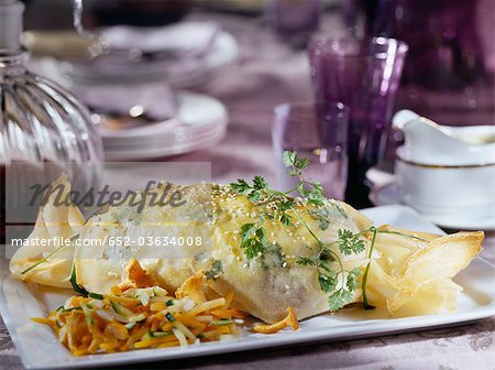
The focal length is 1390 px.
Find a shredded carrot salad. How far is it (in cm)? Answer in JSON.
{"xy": [145, 317], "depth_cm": 80.7}
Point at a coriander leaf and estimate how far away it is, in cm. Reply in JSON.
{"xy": [253, 240], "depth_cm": 84.3}
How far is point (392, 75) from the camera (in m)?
1.115
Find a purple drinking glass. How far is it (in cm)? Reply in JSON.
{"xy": [363, 98], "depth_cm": 112.1}
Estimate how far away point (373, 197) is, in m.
1.112
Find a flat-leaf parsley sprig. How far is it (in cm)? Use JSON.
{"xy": [286, 215], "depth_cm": 85.4}
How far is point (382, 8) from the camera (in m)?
1.247
